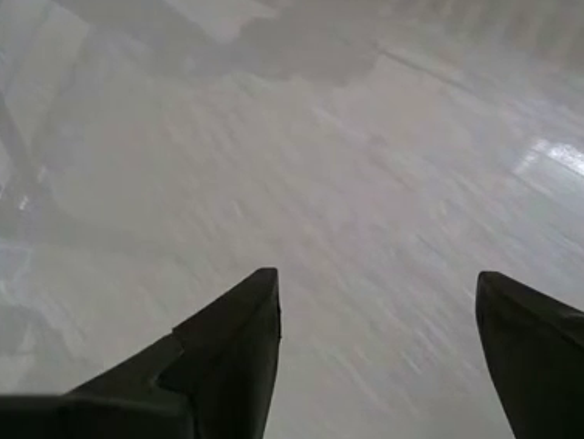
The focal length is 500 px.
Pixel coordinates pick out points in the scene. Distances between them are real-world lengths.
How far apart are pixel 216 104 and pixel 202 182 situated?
0.05 metres

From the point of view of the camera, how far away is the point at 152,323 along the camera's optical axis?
316 mm

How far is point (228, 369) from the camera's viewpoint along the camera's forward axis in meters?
0.07

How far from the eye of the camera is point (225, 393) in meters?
0.07

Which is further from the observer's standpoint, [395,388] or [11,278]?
[11,278]

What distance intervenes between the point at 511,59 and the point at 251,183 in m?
0.15

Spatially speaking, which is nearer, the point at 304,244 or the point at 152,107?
the point at 304,244

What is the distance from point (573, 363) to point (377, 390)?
0.567 feet

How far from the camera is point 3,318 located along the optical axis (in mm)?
402

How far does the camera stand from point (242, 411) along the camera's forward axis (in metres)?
0.08

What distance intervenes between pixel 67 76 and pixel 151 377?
16.49 inches

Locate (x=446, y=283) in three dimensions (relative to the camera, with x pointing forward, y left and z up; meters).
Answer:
(0.222, -0.070, -0.029)

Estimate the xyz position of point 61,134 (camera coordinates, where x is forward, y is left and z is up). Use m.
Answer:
(0.411, 0.183, 0.068)

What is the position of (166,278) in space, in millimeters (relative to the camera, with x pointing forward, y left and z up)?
(317, 77, -36)

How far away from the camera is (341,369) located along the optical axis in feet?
0.79

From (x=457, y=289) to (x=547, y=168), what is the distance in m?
0.07

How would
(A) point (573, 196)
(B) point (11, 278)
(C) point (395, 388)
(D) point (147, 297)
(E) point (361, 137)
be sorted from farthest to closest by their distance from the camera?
(B) point (11, 278) → (D) point (147, 297) → (E) point (361, 137) → (C) point (395, 388) → (A) point (573, 196)

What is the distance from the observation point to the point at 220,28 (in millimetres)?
335

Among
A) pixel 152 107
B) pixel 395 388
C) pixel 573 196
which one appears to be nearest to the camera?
pixel 573 196

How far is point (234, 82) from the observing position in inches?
12.54

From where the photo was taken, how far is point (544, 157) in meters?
0.21

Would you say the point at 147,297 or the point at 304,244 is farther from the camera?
the point at 147,297

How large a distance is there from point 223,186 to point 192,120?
5.8 centimetres
